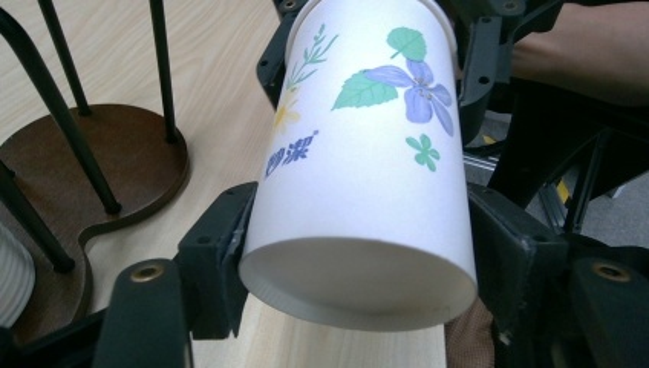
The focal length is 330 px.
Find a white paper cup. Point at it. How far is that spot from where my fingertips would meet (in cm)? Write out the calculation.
Where the fingertips would meet: at (353, 206), depth ≈ 11.4 cm
White paper cup: at (357, 261), depth ≈ 5.9 cm
Ahead = object depth - fingertip depth = 5.9 - 11.4 = -5.5 cm
Right of the fingertips ≈ -0.4 cm
Down from the fingertips ≈ 0.6 cm
Straight-line distance = sqrt(ahead^2 + right^2 + down^2) = sqrt((-5.5)^2 + (-0.4)^2 + 0.6^2) = 5.5 cm
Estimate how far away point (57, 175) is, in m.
0.197
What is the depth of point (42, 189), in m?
0.189
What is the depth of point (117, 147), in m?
0.219
